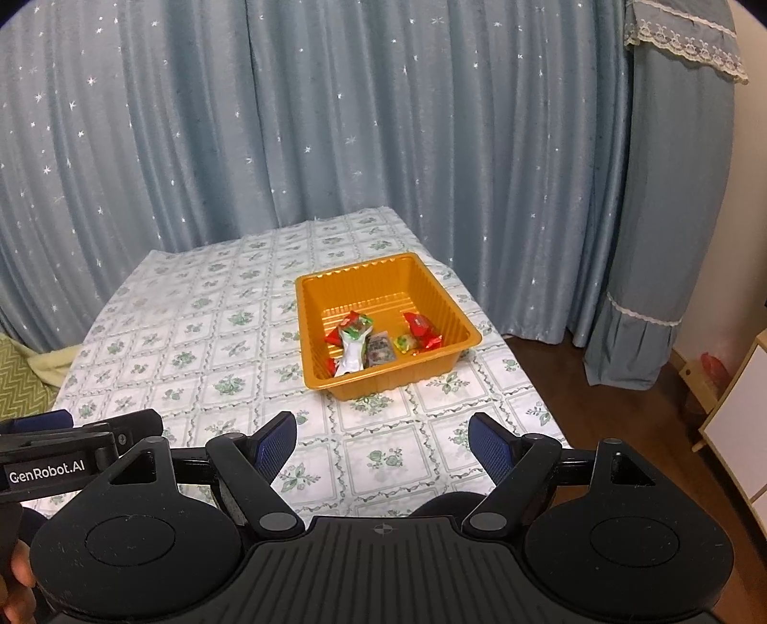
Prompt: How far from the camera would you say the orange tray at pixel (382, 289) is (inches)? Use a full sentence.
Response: The z-distance from the camera to the orange tray at pixel (382, 289) is 24.9 inches.

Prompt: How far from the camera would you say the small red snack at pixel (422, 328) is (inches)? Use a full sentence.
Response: The z-distance from the camera to the small red snack at pixel (422, 328) is 18.7 inches.

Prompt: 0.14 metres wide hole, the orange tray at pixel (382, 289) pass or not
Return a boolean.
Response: False

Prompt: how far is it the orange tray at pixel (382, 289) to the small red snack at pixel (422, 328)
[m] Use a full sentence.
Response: The small red snack at pixel (422, 328) lies at a distance from the orange tray at pixel (382, 289) of about 0.180 metres.

